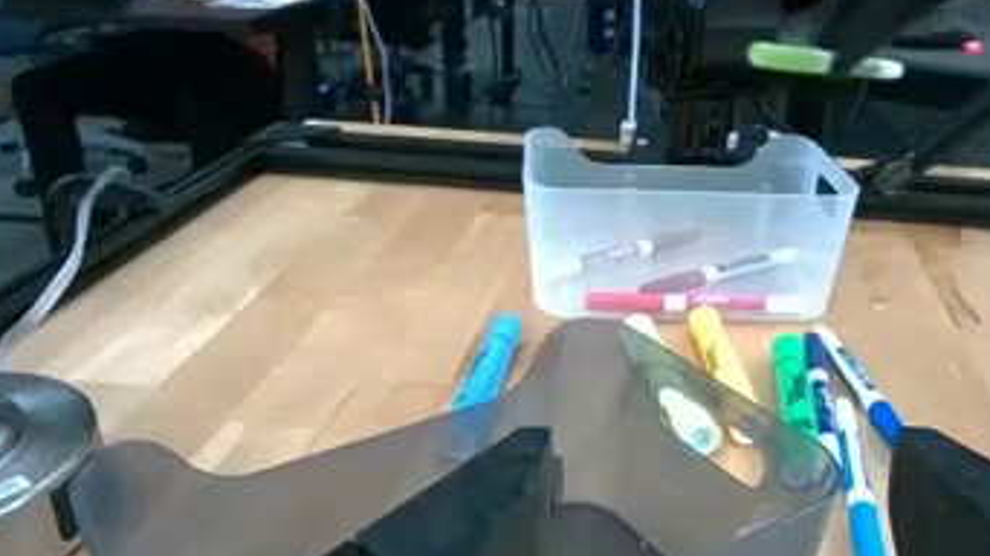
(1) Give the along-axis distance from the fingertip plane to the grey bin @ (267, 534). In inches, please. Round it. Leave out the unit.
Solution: 7
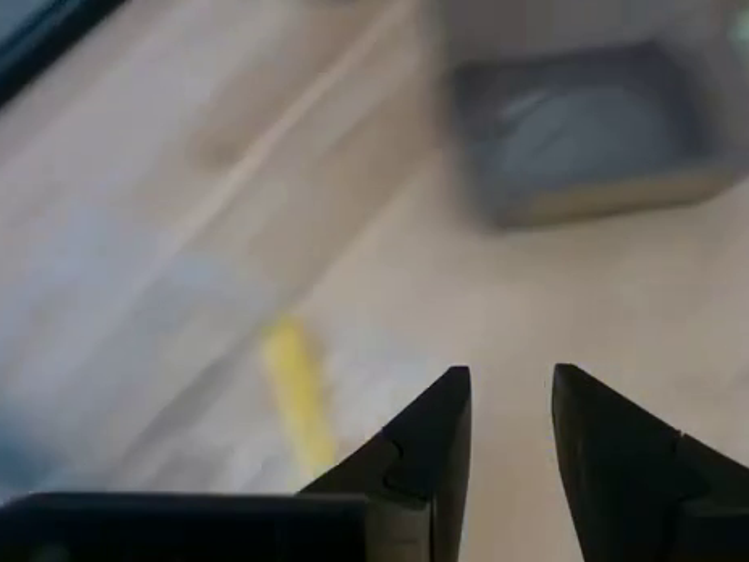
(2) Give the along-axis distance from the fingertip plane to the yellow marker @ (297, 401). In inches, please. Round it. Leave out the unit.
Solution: 7
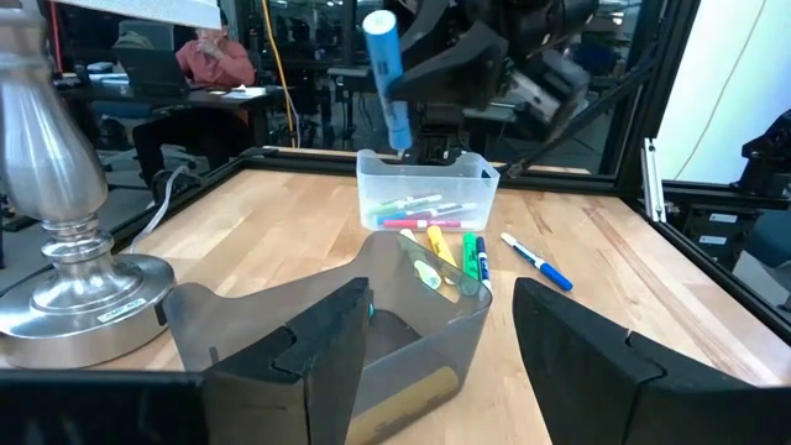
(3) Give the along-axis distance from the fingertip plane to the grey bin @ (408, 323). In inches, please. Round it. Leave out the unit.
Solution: 9
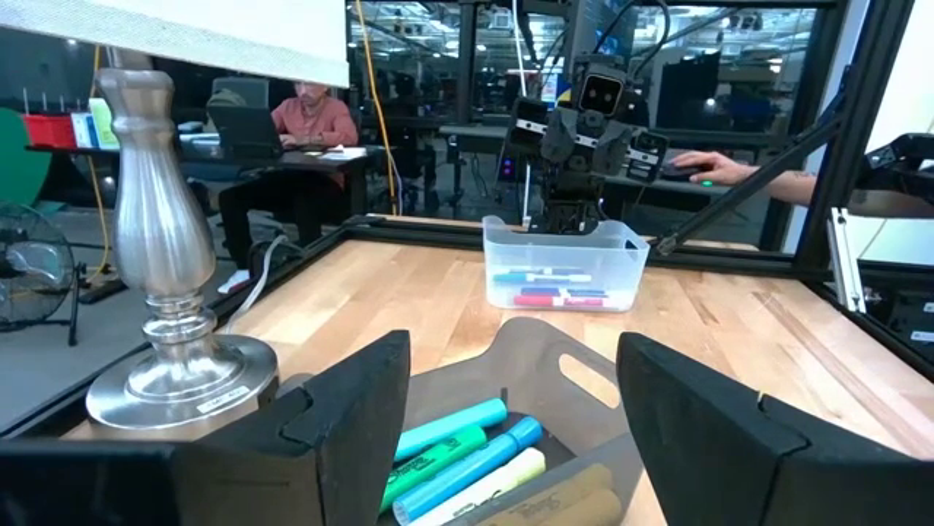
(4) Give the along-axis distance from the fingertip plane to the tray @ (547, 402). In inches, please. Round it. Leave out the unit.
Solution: 8
